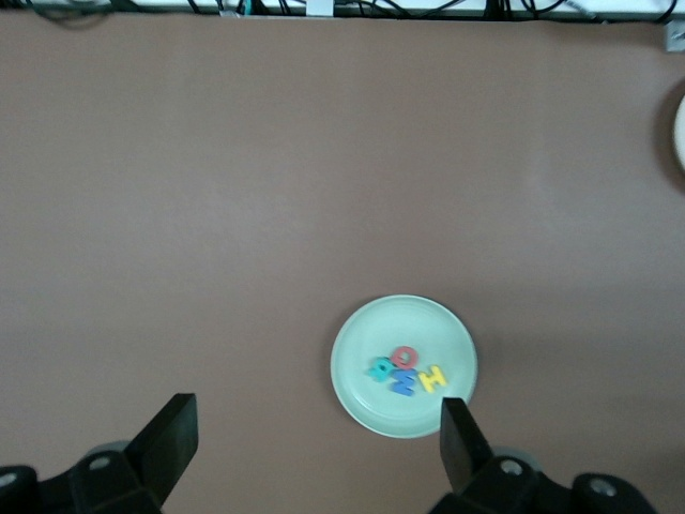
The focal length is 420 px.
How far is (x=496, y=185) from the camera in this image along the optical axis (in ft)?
1.94

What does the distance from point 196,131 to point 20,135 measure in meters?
0.26

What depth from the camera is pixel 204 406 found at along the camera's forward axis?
0.60 metres

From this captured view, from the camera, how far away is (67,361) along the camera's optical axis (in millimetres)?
606

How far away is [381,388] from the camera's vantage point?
59.4 cm

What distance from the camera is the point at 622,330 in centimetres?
59.0

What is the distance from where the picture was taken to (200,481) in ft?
1.99

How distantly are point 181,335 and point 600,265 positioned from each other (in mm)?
613

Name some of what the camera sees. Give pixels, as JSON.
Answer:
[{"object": "cream plate", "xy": [681, 131]}]

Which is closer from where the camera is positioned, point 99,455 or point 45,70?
point 99,455

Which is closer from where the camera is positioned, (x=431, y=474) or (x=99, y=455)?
(x=99, y=455)

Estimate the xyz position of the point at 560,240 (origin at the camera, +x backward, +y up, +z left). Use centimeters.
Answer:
(-59.0, 3.0, -30.6)

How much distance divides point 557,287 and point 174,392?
57.4 cm

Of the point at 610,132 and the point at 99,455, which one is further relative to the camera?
the point at 610,132

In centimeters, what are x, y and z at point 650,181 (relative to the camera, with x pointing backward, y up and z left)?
(-58.6, 11.4, -43.4)

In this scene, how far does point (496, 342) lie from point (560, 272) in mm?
135

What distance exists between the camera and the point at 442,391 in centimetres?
59.1

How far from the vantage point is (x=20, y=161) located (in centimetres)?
60.2
